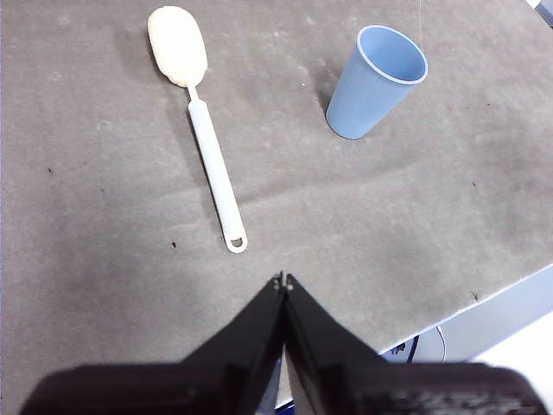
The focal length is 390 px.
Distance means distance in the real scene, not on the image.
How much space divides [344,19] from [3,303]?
0.561m

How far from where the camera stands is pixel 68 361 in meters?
0.276

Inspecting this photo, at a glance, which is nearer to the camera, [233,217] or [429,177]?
[233,217]

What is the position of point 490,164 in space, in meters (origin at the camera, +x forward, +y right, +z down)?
(0.542, 0.285, -0.060)

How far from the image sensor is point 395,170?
0.478 metres

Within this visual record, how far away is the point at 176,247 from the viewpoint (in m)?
0.341

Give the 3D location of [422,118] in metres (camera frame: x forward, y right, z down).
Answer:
(0.543, 0.192, -0.123)

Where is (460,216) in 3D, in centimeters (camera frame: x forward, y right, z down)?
(47.6, 21.5, 1.0)

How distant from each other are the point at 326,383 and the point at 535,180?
1.991 ft

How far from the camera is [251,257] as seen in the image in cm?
36.1

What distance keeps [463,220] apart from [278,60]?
0.999 feet

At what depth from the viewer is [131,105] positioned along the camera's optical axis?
40.0 centimetres

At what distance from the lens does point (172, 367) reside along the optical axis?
0.057 meters

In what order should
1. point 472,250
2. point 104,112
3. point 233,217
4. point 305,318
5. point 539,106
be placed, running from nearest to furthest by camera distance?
point 305,318, point 233,217, point 104,112, point 472,250, point 539,106

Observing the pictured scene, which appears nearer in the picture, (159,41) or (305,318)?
(305,318)

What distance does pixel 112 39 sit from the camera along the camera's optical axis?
43.4 cm

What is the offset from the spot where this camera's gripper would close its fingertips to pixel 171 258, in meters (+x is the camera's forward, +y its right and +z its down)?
(0.202, -0.095, 0.016)

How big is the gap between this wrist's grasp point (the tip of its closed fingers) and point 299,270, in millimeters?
240

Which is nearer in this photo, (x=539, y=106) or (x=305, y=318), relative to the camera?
(x=305, y=318)

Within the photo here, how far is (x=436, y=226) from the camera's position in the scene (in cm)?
45.6

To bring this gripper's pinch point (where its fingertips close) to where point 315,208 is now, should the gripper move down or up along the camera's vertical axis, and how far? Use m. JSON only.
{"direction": "up", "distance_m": 0.026}

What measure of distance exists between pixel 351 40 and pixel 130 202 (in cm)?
41.0

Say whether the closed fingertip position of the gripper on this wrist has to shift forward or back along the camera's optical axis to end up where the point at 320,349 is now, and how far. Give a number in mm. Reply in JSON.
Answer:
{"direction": "back", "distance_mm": 49}

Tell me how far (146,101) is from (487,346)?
0.428 m

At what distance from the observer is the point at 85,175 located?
0.347 meters

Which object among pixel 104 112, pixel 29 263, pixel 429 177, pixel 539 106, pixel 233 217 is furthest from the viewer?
pixel 539 106

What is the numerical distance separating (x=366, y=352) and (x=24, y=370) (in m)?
0.277
